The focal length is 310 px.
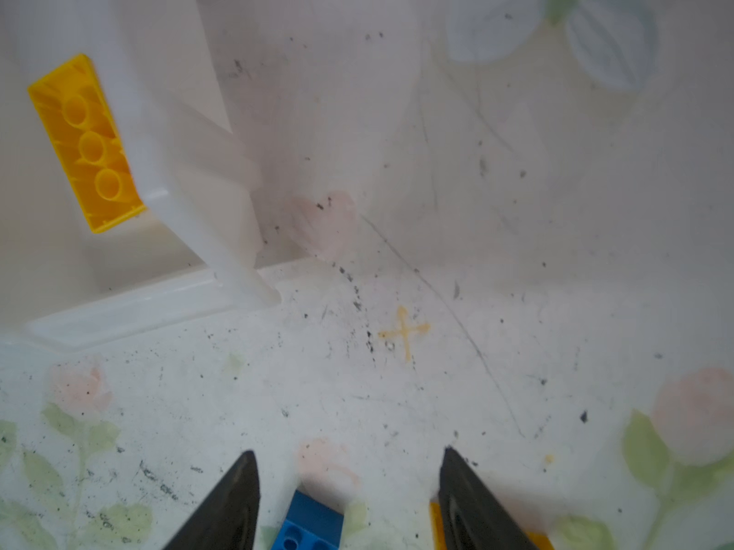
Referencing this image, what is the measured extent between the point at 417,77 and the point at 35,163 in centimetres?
18.7

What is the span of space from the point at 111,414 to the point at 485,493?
216mm

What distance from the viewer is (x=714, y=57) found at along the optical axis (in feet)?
0.448

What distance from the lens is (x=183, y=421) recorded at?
0.573ft

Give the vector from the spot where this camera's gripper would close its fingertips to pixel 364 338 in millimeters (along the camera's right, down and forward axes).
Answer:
(3, -23, 68)

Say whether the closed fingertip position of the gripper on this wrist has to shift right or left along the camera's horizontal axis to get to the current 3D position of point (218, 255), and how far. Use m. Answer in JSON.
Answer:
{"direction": "left", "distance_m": 0.045}

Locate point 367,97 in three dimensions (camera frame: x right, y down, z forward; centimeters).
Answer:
(0.0, -7.7, 14.7)

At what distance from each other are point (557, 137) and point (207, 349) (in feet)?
0.657

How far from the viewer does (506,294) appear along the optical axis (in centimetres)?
15.3

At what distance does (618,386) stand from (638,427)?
0.073 feet

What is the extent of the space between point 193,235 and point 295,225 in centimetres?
6.8

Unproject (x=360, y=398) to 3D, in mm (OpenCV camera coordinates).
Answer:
(-4, 63, 165)

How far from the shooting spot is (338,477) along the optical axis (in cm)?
17.2

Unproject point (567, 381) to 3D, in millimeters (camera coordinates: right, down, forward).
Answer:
(98, 49, 156)

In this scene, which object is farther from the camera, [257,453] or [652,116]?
[257,453]

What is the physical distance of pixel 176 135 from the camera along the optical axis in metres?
0.083

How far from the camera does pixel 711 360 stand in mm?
150

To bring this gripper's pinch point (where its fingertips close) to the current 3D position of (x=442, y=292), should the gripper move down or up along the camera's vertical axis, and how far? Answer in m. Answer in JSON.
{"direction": "up", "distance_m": 0.046}

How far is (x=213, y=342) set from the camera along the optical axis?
0.549 feet

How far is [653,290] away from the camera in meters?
0.148

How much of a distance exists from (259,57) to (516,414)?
0.207 m

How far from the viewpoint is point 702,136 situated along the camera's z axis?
0.140m

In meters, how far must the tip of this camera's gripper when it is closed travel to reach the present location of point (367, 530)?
0.117

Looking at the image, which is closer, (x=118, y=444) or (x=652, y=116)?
(x=652, y=116)

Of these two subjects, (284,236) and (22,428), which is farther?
(22,428)

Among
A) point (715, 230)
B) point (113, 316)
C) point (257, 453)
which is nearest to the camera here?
point (113, 316)

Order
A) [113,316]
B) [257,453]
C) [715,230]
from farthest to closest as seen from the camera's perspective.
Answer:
[257,453] → [715,230] → [113,316]
